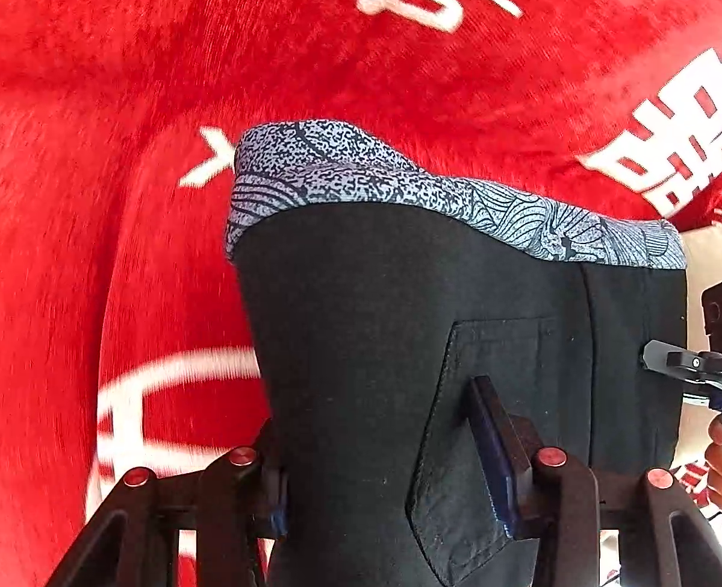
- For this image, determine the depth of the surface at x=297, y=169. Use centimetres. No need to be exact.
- 11 cm
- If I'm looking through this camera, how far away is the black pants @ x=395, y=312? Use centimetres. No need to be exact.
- 11 cm
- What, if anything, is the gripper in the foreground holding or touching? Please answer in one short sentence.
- The gripper appears to be touching a black fabric garment.
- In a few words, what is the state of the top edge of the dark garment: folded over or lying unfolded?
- Folded over
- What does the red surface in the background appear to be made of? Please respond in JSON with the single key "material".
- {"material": "plush fabric"}
